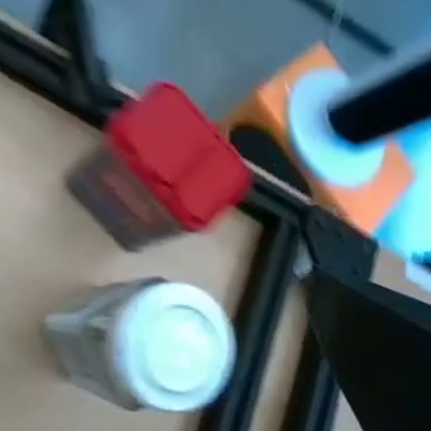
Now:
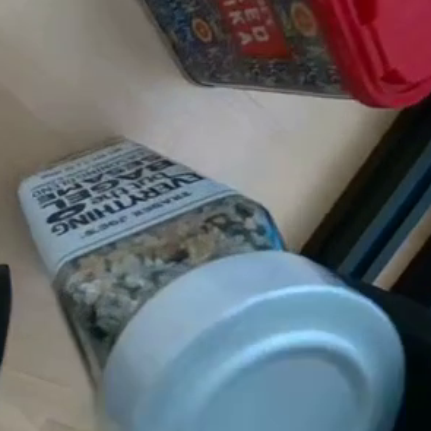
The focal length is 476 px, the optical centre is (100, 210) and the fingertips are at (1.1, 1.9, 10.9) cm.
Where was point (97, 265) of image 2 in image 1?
[96, 314]
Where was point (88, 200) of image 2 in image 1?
[87, 304]
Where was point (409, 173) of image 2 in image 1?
[266, 278]
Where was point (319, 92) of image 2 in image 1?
[180, 235]
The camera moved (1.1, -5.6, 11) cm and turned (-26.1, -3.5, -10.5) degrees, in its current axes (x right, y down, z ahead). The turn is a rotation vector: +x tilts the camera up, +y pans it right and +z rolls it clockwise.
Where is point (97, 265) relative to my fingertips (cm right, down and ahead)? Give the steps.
Same point in image 1: (96, 314)
Lens distortion: small
Without the rotation = (96, 314) rotated by (26.1, 3.5, 10.5) degrees = (127, 95)
Disparity in y = 95 - 265 = -170 px
Pixels from centre = 95 - 210 = -115 px
Depth = (focal length × move down - pixels from centre × move ahead) / disparity = (476 × (-5.6) - (-115) × 11) / (-170) = (-2665.6 - (-1265)) / (-170) = -1400.6 / (-170) = 8.2 cm
Right of the camera = (x - centre x) × depth / focal length = (97 - 100) × 8.2 / 476 = -0.1 cm
Down from the camera = (y - centre y) × depth / focal length = (265 - 210) × 8.2 / 476 = 0.9 cm
Offset = (right, down, depth) - fingertips = (-0.1, 0.9, 8.2) - (1.1, 1.9, 10.9) = (-1.2, -1.0, -2.7) cm
Between the fingers? maybe
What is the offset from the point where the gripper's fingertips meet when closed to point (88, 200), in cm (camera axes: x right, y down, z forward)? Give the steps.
Same point in image 1: (87, 304)
Lens distortion: small
Without the rotation = (87, 304) rotated by (26.1, 3.5, 10.5) degrees = (120, 83)
Disparity in y = 83 - 200 = -117 px
Pixels from centre = 83 - 210 = -127 px
Depth = (focal length × move down - pixels from centre × move ahead) / disparity = (476 × (-5.6) - (-127) × 11) / (-117) = (-2665.6 - (-1397)) / (-117) = -1268.6 / (-117) = 10.8 cm
Right of the camera = (x - centre x) × depth / focal length = (88 - 100) × 10.8 / 476 = -0.3 cm
Down from the camera = (y - centre y) × depth / focal length = (200 - 210) × 10.8 / 476 = -0.2 cm
Offset = (right, down, depth) - fingertips = (-0.3, -0.2, 10.8) - (1.1, 1.9, 10.9) = (-1.4, -2.1, -0.1) cm
Between the fingers? no
